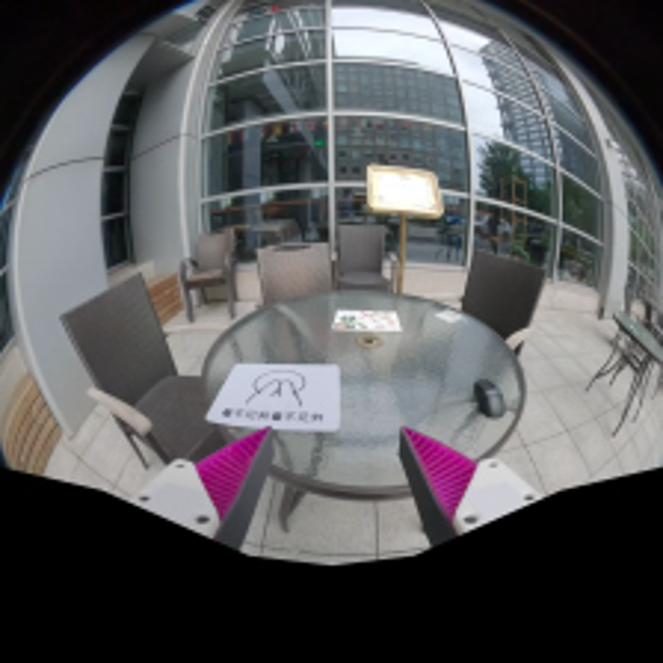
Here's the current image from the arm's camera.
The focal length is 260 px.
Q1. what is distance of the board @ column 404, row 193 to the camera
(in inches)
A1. 50.4 in.

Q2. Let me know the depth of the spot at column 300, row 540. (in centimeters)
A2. 77.9 cm.

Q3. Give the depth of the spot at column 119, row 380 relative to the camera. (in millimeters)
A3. 844 mm.

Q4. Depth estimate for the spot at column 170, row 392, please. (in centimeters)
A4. 101.7 cm.

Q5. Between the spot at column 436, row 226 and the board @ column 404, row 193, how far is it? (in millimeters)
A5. 2133 mm.

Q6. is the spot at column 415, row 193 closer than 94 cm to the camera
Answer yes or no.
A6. No.

